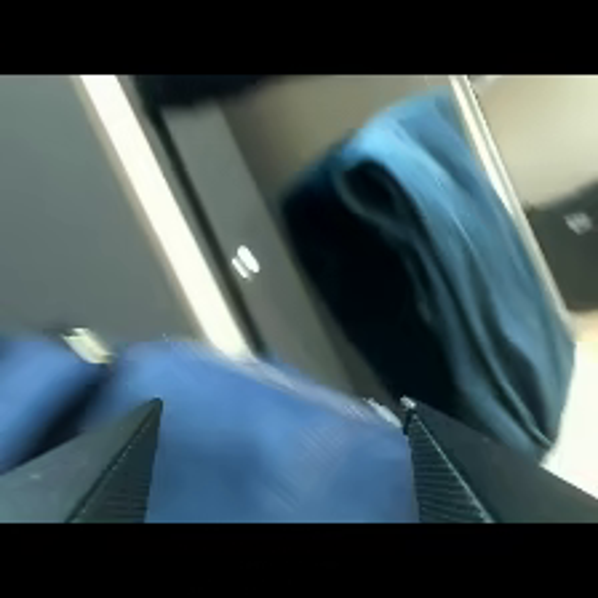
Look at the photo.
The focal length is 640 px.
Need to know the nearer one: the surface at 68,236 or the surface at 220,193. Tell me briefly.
Going with the surface at 68,236.

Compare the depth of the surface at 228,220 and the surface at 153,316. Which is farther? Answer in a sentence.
The surface at 228,220 is farther.

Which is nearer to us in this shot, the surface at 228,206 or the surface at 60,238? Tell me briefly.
Should be the surface at 60,238.

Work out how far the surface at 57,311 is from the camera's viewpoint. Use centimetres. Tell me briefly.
Depth: 35.0 centimeters.

